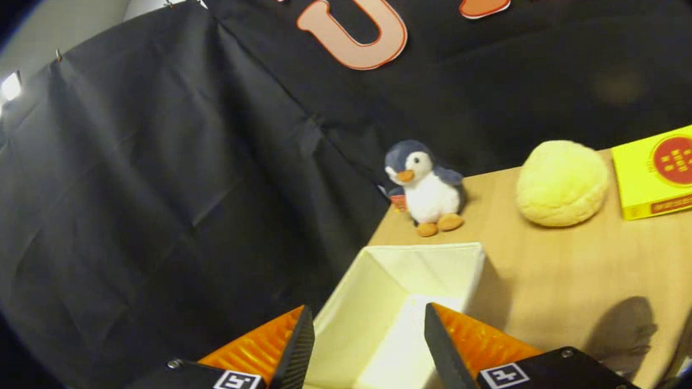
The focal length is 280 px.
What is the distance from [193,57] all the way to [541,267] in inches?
52.02

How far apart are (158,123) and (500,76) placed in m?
1.063

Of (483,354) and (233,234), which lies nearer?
(483,354)

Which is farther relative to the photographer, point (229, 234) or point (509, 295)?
point (229, 234)

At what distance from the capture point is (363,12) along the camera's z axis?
0.577 meters

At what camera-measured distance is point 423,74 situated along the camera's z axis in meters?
0.639

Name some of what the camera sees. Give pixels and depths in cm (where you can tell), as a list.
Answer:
- round yellow plush [562, 181]: 33.1 cm
- yellow box [673, 169]
- cream fabric storage box [446, 265]: 34.1 cm
- plush penguin [428, 187]: 55.6 cm
- wooden table [601, 270]

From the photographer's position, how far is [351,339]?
1.198ft

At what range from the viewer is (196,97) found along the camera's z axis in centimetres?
87.2

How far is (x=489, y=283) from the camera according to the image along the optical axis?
0.291 meters

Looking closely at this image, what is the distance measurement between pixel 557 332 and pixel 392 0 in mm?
827

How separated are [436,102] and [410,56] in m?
0.163

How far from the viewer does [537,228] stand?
1.359 ft

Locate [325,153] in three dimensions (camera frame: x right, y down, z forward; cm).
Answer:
(-7.8, -17.9, 103.5)

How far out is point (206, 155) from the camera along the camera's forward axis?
86.8 centimetres

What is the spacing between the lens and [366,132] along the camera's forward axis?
0.977m

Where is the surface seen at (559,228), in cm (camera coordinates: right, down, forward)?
(37.4, 6.8, 37.7)

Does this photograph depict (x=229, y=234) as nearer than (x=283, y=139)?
Yes
